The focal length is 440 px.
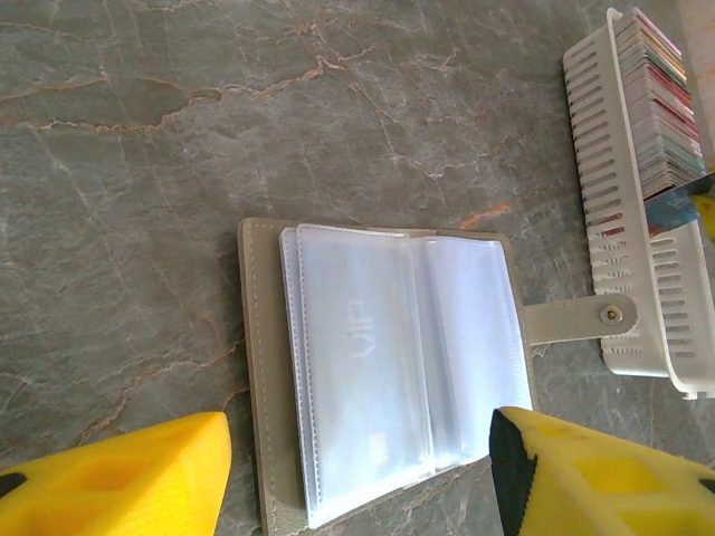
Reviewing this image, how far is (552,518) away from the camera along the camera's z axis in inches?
2.52

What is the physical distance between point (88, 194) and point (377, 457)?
12.4 centimetres

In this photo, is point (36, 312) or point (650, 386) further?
point (650, 386)

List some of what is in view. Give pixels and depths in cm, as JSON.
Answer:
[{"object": "bench", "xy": [168, 168], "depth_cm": 14.0}, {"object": "holder", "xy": [380, 369], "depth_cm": 16.0}, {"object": "tray", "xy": [612, 235], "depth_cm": 28.8}]

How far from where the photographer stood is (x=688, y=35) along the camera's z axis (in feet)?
2.23

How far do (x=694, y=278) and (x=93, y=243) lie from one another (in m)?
0.38

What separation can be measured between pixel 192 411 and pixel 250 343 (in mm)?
26

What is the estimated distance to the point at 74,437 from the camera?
0.11 metres

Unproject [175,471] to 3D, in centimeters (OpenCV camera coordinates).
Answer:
(-2.8, 3.3, 7.0)

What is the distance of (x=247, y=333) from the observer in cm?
13.8

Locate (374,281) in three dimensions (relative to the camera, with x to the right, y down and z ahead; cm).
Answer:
(0.9, 0.5, 16.6)

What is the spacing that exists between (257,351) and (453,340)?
0.295 ft

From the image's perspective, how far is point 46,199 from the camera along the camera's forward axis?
0.12 m

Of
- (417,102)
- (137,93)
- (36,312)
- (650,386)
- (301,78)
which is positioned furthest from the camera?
(650,386)

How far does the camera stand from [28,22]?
4.89 inches

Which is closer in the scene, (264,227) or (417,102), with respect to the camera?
(264,227)

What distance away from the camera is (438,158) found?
8.89 inches

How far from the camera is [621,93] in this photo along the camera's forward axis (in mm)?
292
